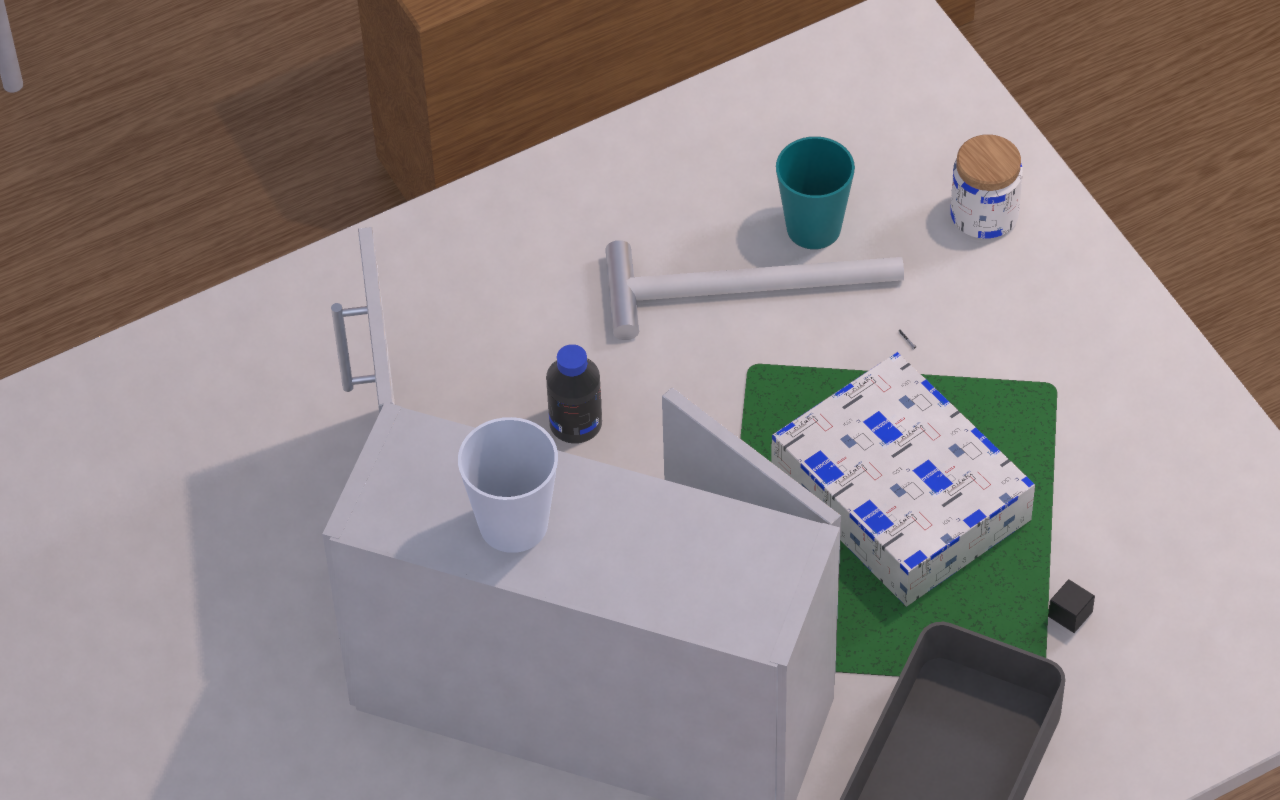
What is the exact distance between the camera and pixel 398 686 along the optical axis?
366.5 cm

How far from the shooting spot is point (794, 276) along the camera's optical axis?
3.996 m

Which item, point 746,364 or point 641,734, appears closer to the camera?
point 641,734

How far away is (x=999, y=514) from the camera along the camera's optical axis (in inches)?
148.86

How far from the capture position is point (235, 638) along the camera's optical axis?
3.782m

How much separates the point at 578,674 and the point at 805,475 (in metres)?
0.401

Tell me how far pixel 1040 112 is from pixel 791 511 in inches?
76.16

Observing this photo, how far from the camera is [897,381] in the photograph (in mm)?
3864

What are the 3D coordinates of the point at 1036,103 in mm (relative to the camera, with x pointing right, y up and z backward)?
(550, 411, -5360)

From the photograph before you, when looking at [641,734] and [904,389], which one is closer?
[641,734]

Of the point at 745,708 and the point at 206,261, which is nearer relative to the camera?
the point at 745,708

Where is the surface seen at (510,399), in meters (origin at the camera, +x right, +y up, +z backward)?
(-0.132, 0.001, -3.942)

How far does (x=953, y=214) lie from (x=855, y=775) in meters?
0.714

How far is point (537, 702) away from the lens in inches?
141.63

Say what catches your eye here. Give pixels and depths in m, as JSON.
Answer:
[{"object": "bottle", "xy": [574, 396], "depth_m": 3.844}, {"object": "box", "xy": [905, 477], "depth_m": 3.796}]

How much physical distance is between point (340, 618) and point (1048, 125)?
2.012 m

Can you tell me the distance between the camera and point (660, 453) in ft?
12.791

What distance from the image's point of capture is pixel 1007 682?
372.8 cm
